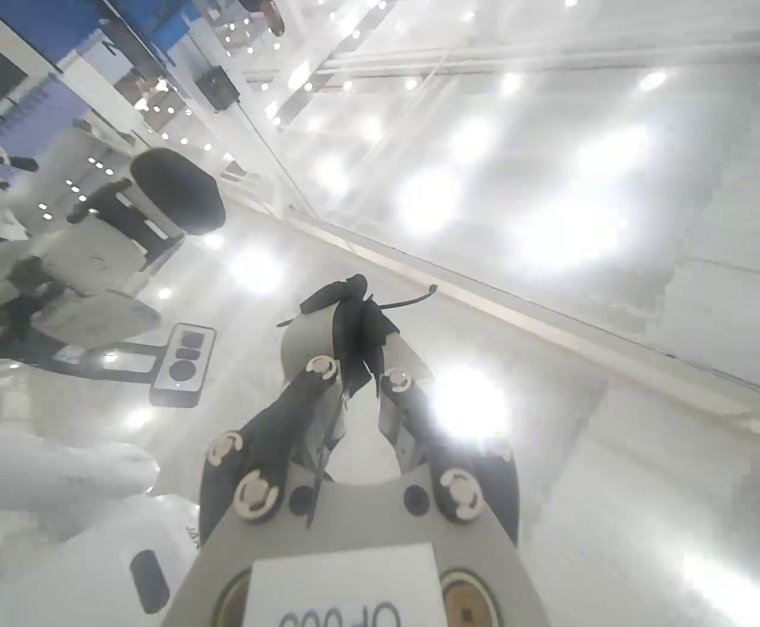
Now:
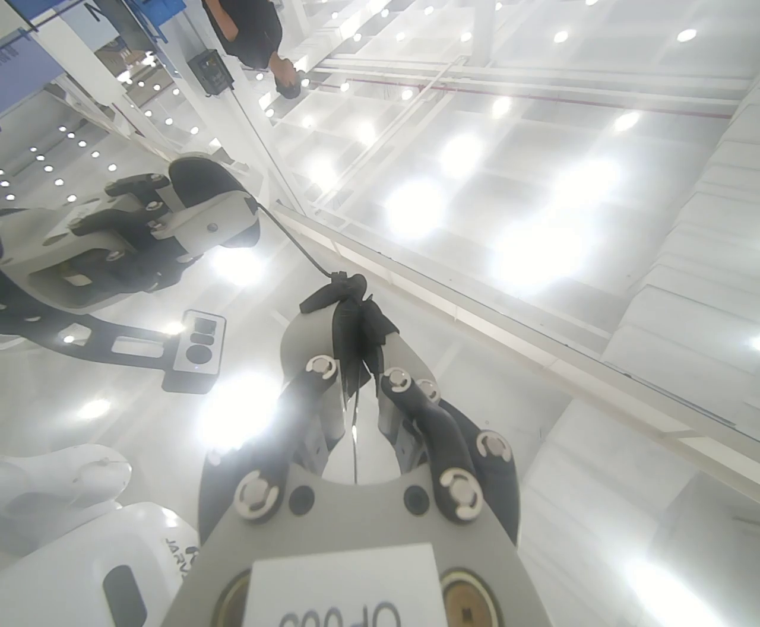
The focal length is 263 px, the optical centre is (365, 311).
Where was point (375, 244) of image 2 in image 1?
[389, 240]
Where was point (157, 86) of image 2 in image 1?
[170, 109]
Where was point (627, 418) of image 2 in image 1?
[676, 403]
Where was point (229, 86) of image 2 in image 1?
[235, 100]
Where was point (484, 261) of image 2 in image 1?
[504, 247]
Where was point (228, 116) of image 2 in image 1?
[237, 129]
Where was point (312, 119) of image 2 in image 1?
[317, 122]
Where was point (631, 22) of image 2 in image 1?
out of view
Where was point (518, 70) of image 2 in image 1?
[526, 43]
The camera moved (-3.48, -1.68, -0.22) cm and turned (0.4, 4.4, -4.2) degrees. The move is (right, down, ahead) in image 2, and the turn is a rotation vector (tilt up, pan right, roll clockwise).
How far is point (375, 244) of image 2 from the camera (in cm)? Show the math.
Match in image 1: (389, 240)
Lens distortion: small
Without the rotation = (389, 240) rotated by (-0.4, -4.4, 4.2) degrees = (374, 243)
Parallax in x = 374 − 375 = -1 px, too small to triangulate
Depth ≈ 708.8 cm
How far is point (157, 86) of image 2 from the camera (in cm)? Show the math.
Match in image 1: (170, 109)
Lens distortion: small
Without the rotation = (170, 109) rotated by (-0.4, -4.4, 4.2) degrees = (155, 85)
Parallax in x = 155 − 157 = -2 px, too small to triangulate
Depth ≈ 934.2 cm
